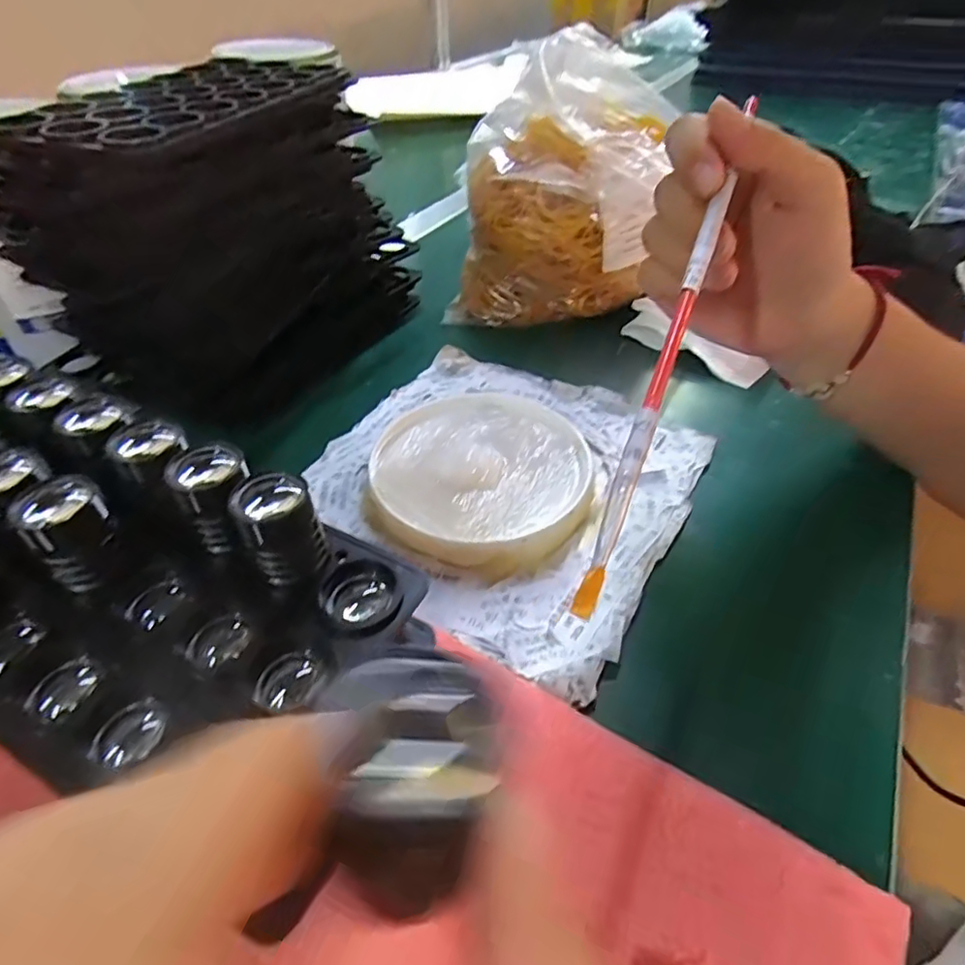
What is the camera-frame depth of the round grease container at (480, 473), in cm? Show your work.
Opposite edges: (367, 485), (595, 485)
Actual span parallel to the image plane ≈ 12.6 cm
Span in pixels = 595 − 367 = 228 px
Focal length ≈ 590 px
Depth = focal length × actual span / span in pixels = 590 × 12.6 / 228 = 32.6 cm
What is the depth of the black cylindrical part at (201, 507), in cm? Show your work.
Opposite edges: (216, 443), (216, 557)
Actual span parallel to the image plane ≈ 3.7 cm
Span in pixels = 557 − 443 = 114 px
Depth = focal length × actual span / span in pixels = 590 × 3.7 / 114 = 19.1 cm
